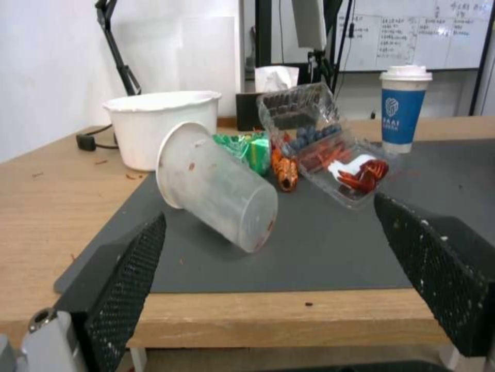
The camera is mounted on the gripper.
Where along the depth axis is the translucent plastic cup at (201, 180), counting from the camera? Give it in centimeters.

The depth is 26.7 centimeters.

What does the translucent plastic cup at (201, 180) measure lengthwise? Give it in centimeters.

It measures roughly 15.2 centimeters.

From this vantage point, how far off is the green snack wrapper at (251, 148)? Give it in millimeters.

Around 407 millimeters.

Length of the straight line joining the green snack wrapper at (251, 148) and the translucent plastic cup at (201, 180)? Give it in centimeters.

Looks like 15.6 centimeters.

